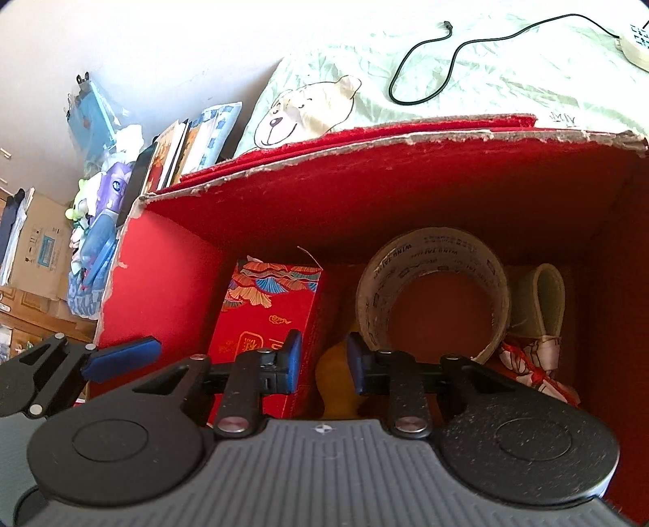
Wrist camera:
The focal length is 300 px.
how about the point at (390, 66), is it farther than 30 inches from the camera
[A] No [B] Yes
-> A
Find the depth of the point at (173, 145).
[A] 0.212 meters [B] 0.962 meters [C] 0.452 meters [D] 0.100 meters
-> C
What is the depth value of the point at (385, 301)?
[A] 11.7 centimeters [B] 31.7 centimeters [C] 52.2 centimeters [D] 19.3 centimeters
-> D
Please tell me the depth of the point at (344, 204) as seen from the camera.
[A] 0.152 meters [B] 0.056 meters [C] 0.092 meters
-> A
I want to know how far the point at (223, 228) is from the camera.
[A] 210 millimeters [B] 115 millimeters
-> A
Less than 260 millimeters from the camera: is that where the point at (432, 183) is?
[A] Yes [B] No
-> A
